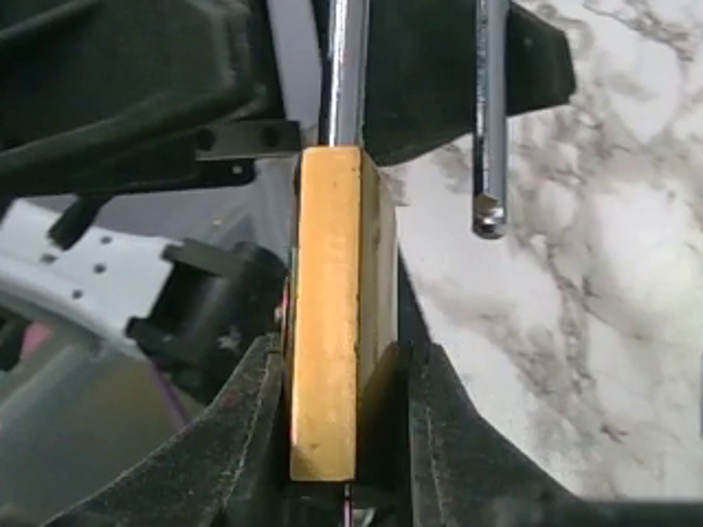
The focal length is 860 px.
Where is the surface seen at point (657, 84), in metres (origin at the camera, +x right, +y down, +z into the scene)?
(0.187, -0.109, 0.514)

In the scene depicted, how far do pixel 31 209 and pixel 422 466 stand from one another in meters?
0.45

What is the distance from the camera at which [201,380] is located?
468mm

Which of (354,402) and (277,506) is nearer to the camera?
(277,506)

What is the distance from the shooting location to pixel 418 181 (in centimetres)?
63.1

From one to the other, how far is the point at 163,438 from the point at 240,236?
0.18 metres

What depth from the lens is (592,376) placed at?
17.50 inches

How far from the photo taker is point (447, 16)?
0.19m

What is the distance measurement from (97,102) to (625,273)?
1.223ft

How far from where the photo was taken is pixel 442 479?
0.09 meters

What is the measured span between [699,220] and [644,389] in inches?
3.83

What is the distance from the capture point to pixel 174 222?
813mm

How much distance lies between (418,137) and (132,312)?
310mm

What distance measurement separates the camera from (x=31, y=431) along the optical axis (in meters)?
0.85

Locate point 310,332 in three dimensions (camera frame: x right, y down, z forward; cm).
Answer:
(-0.5, 0.9, 11.0)

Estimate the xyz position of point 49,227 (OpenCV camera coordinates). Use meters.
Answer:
(-0.169, -0.021, 0.491)

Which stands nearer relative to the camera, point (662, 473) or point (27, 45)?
point (27, 45)

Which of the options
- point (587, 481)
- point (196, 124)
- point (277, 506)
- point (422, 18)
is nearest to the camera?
point (277, 506)

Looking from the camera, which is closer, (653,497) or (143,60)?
(143,60)

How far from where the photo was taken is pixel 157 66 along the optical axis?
5.14 inches

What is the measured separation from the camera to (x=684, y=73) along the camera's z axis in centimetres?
50.4

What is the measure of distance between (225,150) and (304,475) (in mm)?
131

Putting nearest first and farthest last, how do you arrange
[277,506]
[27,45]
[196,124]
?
[277,506]
[196,124]
[27,45]
